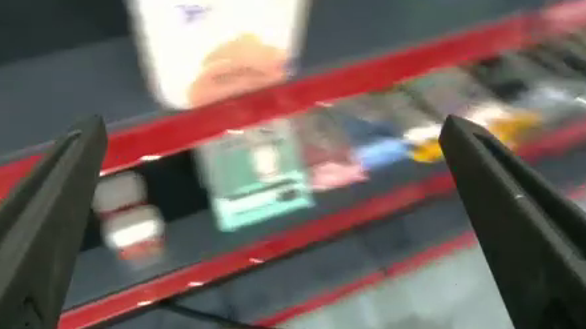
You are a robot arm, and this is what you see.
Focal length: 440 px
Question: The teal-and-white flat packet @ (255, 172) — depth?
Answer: ~78.2 centimeters

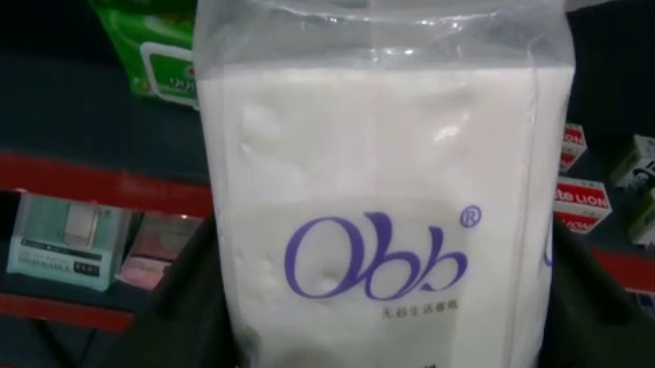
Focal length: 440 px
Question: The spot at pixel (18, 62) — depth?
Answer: ~51.2 centimeters

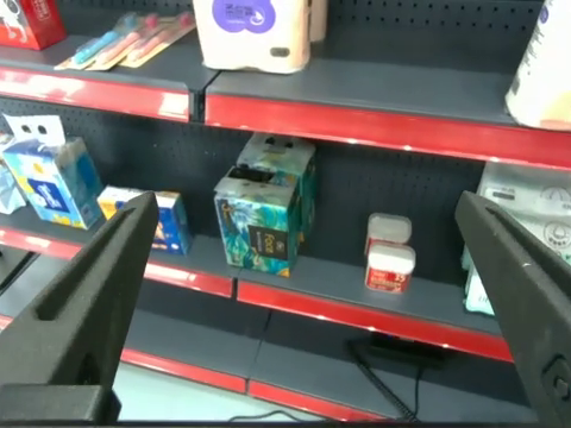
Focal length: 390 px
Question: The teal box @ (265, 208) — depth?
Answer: ~65.2 centimeters

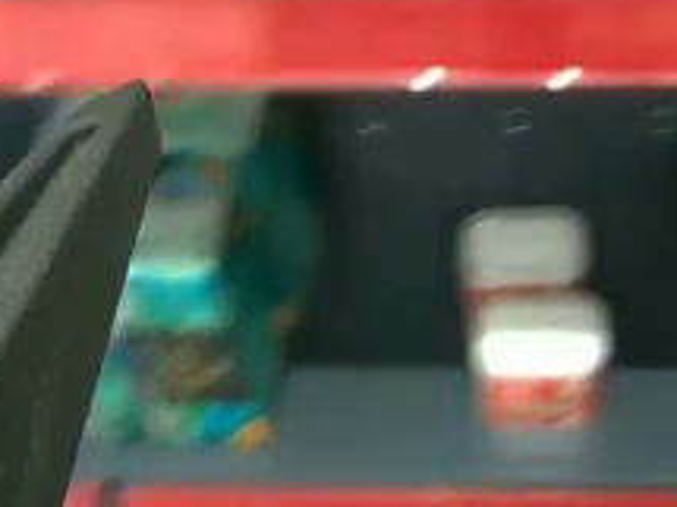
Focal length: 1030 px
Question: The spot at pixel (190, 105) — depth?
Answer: ~66.9 centimeters

